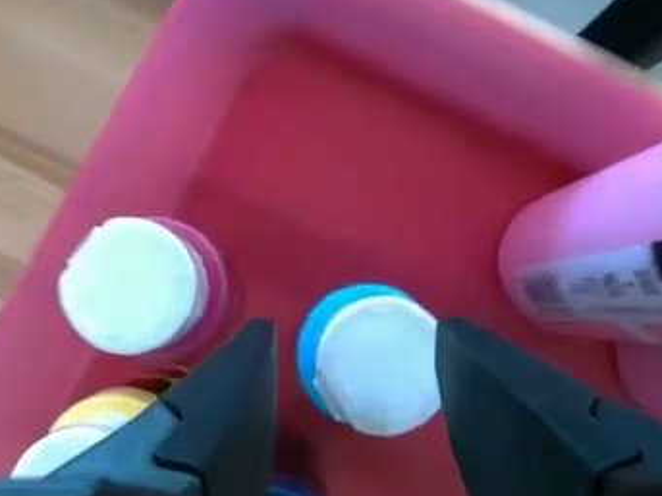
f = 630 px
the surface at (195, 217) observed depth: 22.3 cm
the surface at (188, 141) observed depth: 22.0 cm
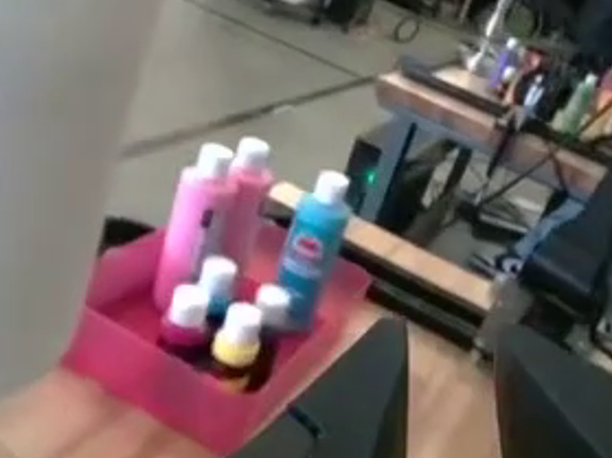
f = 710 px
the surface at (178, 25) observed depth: 503.0 cm
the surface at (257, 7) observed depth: 574.5 cm
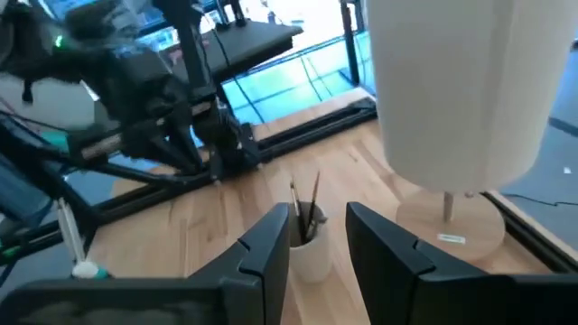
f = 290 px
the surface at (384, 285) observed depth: 7.1 cm
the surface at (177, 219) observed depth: 63.0 cm
